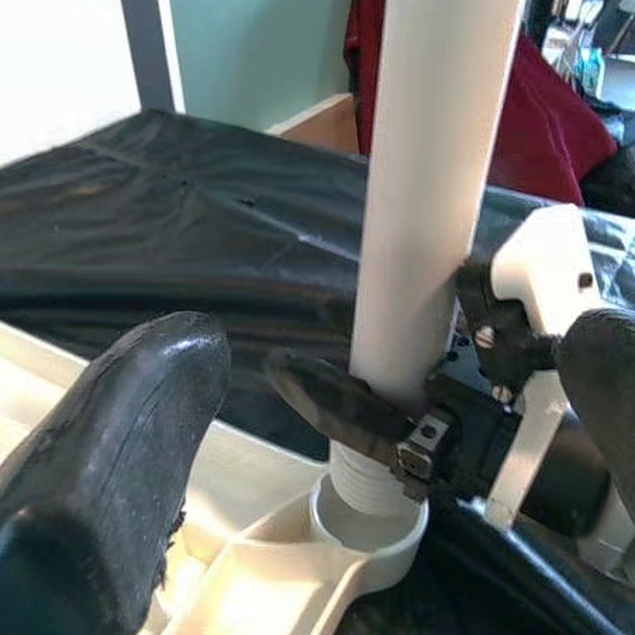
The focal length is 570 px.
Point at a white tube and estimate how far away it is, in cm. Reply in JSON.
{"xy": [449, 35], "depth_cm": 15.6}
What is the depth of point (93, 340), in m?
0.409
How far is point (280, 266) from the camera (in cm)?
52.2
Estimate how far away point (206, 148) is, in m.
0.771
